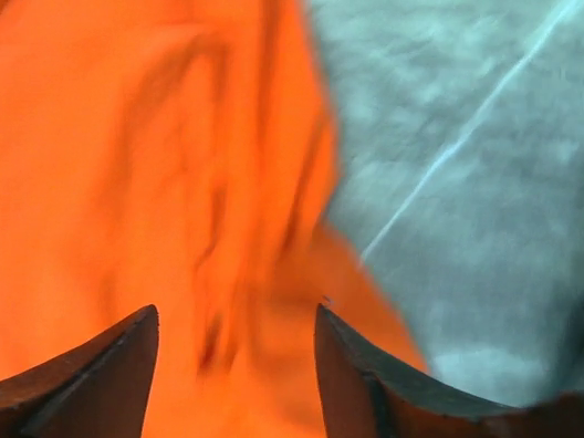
Query: How far forward is the orange cloth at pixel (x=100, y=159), measured from the fingertips along where the gripper points (inches)?
Result: I'd say 2.8 inches.
Query: In this wrist-cam shot, is the orange cloth right of the fingers? (yes/no)
Result: No.
